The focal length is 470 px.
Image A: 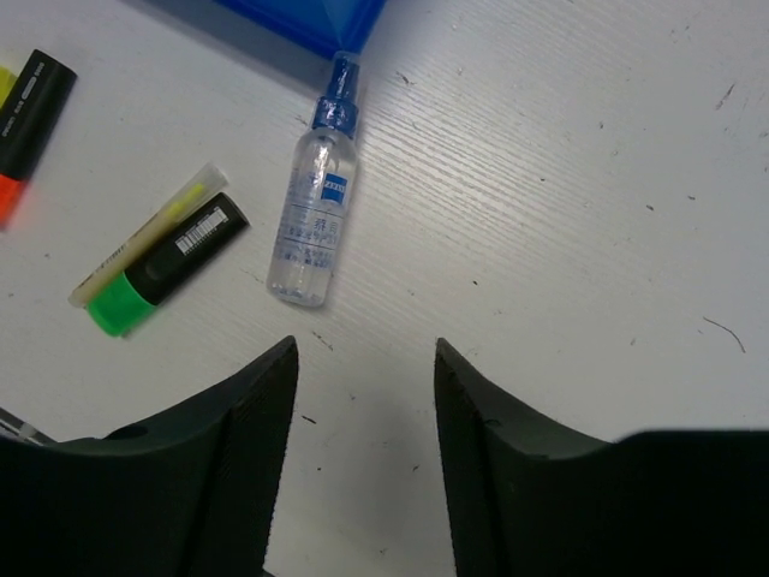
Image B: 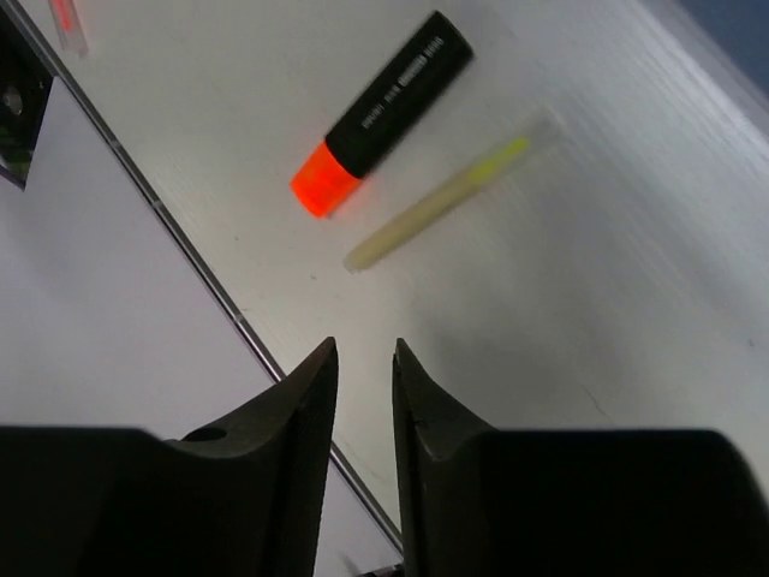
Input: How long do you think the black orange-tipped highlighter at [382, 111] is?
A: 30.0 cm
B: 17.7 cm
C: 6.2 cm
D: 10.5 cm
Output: D
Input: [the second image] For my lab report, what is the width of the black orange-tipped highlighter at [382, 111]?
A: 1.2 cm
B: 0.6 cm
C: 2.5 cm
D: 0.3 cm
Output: C
